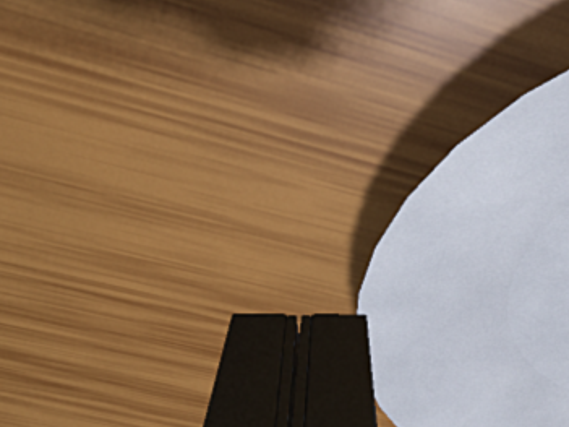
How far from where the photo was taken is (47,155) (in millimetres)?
193

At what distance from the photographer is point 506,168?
6.29 inches

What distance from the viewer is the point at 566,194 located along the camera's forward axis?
6.88 inches

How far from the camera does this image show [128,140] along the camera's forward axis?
186 mm

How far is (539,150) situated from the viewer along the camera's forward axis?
0.511 ft

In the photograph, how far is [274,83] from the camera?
6.59 inches

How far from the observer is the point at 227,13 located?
0.509 feet

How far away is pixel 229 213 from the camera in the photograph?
0.201 m
